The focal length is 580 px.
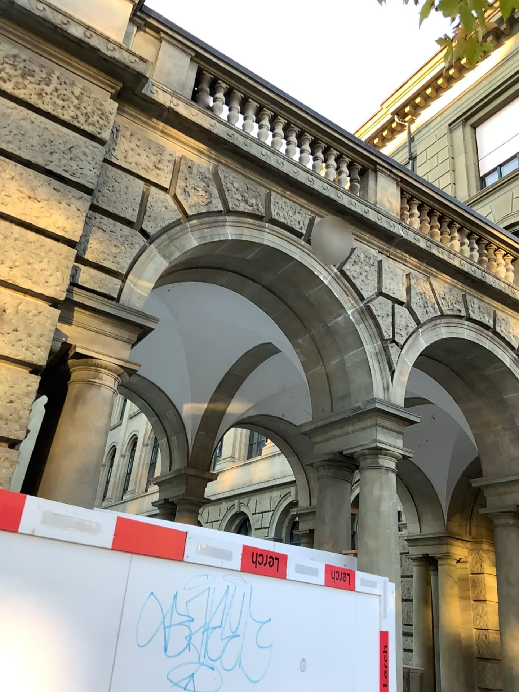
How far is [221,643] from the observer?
3195 millimetres

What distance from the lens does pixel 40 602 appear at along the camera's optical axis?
234cm

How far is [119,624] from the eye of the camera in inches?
104

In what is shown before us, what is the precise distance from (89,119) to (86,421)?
2476 mm

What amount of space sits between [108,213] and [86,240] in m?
0.38

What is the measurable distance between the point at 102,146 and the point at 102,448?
97.2 inches

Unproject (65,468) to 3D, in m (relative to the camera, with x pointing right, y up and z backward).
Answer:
(-1.34, -0.89, -3.99)

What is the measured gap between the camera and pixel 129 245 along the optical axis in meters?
4.80

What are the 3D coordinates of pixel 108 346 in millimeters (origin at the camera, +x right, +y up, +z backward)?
(-1137, -54, -4352)

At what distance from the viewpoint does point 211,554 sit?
126 inches

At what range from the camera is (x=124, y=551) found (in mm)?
2736

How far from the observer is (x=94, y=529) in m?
2.59

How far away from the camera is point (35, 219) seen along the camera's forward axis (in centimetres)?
413

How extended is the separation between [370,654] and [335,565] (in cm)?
96

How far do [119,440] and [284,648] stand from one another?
5.97 feet

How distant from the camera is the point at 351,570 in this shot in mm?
4484

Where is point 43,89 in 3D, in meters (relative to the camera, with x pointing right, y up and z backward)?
(-1.70, 1.97, -4.54)
